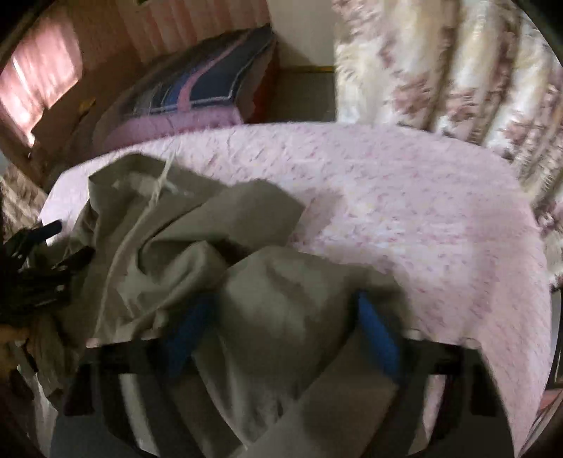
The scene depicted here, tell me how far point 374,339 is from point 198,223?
107 millimetres

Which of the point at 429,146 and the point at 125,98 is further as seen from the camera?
the point at 125,98

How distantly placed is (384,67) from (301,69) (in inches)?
86.65

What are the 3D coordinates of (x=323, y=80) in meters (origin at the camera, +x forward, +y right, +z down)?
(1.693, 0.401, -1.451)

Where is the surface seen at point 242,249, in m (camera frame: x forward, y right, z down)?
(0.121, -0.022, 0.011)

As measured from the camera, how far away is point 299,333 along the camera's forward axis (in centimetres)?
8.6

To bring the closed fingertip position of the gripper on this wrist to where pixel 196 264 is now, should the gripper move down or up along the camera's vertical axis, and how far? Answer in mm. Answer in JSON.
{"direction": "up", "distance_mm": 21}

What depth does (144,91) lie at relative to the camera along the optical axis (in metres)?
1.03

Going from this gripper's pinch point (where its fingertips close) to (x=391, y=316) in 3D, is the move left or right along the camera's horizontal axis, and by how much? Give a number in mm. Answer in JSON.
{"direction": "right", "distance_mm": 46}

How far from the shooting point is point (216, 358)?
0.09m

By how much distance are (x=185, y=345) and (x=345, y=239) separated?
12.2 centimetres

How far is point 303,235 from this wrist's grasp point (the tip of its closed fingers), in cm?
4.7

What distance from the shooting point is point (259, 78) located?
113.8cm

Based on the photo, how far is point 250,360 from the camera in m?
0.09

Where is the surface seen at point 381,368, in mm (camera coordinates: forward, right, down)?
(65, 39, 54)

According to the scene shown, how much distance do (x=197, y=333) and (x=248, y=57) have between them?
56.43 inches

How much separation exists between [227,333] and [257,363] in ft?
0.07

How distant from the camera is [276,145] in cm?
21.2

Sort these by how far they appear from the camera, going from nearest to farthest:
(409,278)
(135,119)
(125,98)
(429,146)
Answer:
1. (409,278)
2. (429,146)
3. (135,119)
4. (125,98)

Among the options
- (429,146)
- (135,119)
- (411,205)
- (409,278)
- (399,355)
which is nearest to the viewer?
(399,355)

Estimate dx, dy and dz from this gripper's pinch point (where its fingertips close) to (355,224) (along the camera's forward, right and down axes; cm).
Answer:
(2.6, 5.3, -4.1)

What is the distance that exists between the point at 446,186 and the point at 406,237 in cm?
7.8

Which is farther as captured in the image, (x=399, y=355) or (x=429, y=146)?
(x=429, y=146)

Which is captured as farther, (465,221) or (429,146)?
(429,146)

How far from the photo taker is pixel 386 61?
162 millimetres

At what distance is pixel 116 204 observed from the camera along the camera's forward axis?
17.8 cm

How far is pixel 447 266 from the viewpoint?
127 mm
